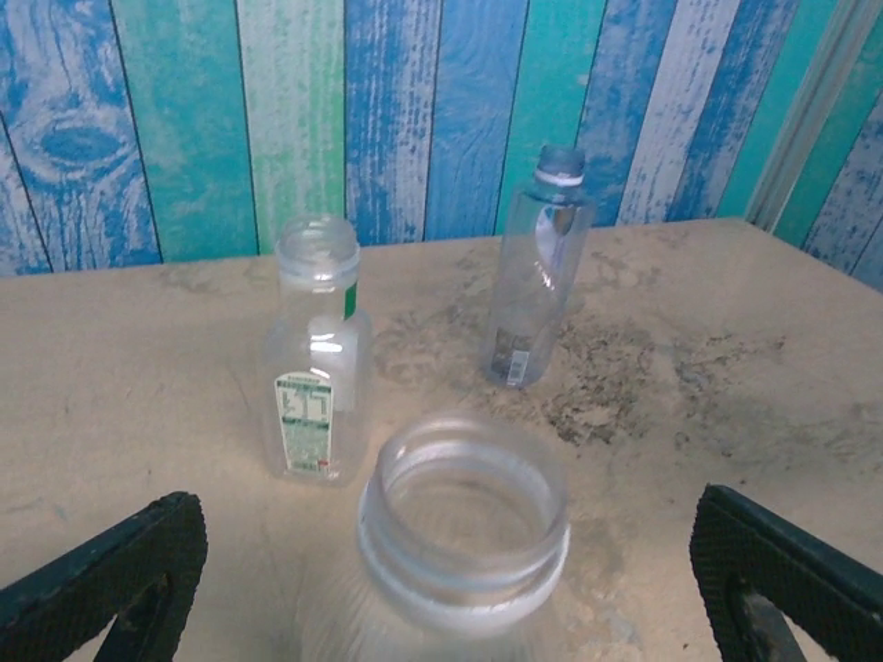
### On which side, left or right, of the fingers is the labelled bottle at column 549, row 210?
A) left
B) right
B

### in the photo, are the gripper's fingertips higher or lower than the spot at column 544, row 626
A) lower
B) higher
B

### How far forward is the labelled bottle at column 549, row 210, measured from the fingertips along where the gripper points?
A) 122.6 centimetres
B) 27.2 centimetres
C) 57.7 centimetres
B

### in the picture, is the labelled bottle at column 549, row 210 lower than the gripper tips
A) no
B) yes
A

